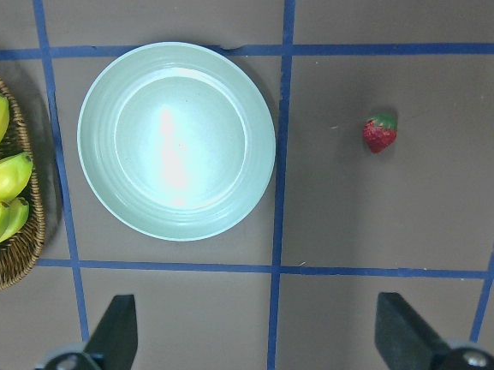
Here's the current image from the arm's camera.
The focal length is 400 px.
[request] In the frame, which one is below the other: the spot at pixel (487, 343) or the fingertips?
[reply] The spot at pixel (487, 343) appears below the fingertips in the frame.
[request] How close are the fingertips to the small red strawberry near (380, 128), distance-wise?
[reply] The distance from the fingertips to the small red strawberry near (380, 128) is 27.6 centimeters.
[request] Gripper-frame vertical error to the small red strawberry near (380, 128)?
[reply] The gripper's vertical error to the small red strawberry near (380, 128), expressed in its own frame, is 6.3 centimeters up.
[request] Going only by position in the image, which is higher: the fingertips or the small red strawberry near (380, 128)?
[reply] The small red strawberry near (380, 128) is higher in the image.
